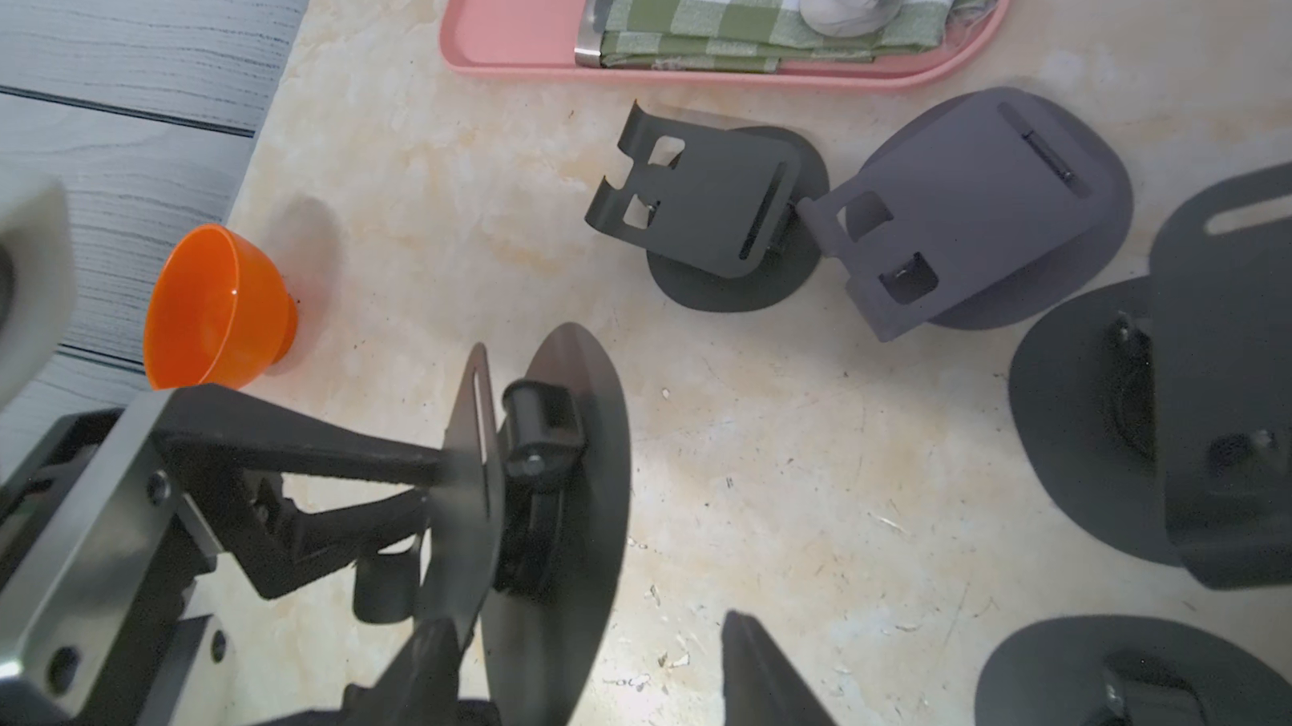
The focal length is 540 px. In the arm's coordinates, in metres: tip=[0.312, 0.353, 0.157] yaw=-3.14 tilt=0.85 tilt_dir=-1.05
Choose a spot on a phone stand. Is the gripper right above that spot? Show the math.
Phone stand: at (542, 520)
Going straight down, the gripper lands at: (609, 622)
Offset right in the picture ≈ -0.019 m
Offset up in the picture ≈ 0.015 m
Picture right, in the arm's axes = (cos(yaw), sin(yaw)) = (cos(-3.14), sin(-3.14)) = (-1.000, -0.002)
Picture up, in the arm's axes = (-sin(yaw), cos(yaw)) = (0.002, -1.000)
Move = offset right · picture right + offset up · picture up = -0.019 · (-1.000, -0.002) + 0.015 · (0.002, -1.000) = (0.019, -0.015) m
Goal = tip + move = (0.312, 0.353) + (0.019, -0.015) = (0.331, 0.338) m
Distance to move = √(0.019² + (-0.015)²) = 0.024 m
Lined up (within 0.02 m)? 0.024 ≥ 0.02, so no
